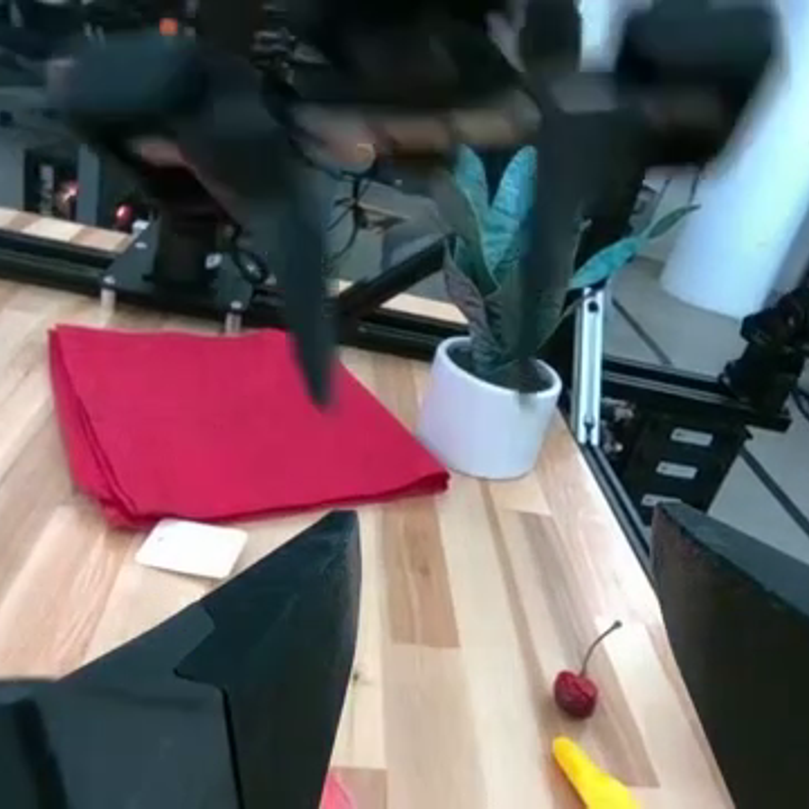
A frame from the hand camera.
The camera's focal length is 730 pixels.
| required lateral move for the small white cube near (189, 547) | left |
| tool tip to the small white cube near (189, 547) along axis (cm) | 24 |
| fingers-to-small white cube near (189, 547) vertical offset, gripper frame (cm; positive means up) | -15 |
